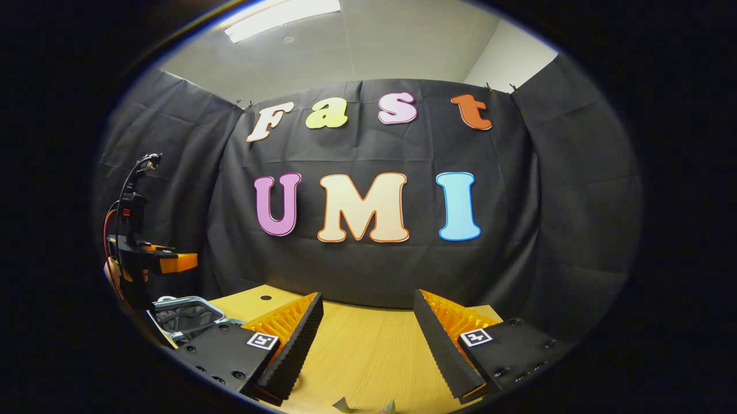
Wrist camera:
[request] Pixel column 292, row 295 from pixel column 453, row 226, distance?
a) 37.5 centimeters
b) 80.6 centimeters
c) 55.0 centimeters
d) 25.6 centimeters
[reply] b)
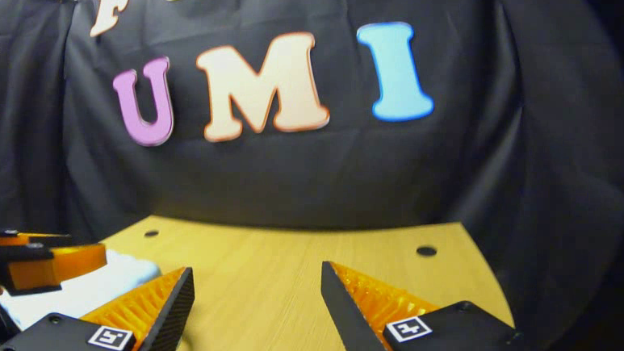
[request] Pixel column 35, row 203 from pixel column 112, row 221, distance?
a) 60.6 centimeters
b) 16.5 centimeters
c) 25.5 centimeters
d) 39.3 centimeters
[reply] d)
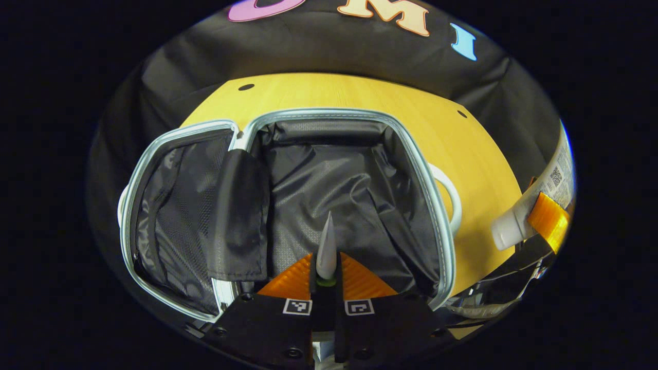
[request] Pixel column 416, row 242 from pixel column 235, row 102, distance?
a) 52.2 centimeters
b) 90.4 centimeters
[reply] a)
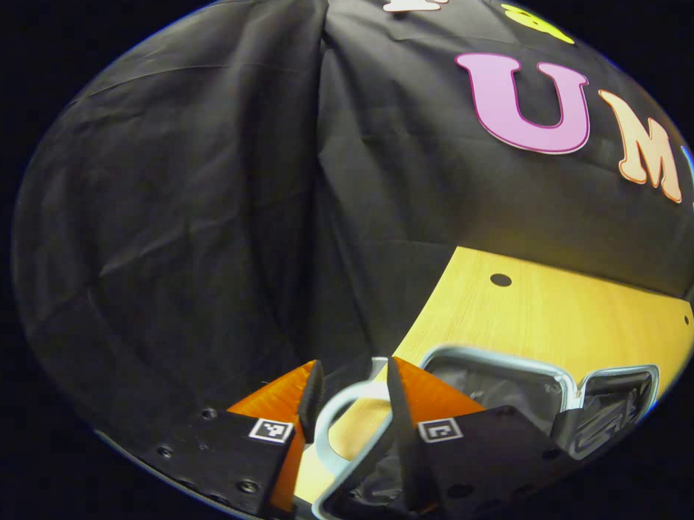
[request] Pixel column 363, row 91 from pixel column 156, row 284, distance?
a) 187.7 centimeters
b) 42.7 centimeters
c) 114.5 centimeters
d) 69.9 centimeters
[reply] d)
